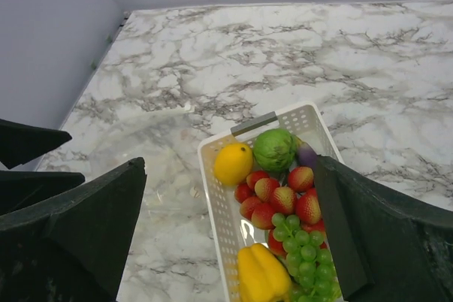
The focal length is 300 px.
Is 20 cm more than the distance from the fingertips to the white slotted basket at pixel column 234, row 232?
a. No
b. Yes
a.
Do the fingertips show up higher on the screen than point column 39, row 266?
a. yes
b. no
a.
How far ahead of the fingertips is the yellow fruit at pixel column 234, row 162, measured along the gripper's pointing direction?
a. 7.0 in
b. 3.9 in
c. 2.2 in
a.
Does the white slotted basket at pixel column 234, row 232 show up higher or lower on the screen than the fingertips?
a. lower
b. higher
a.
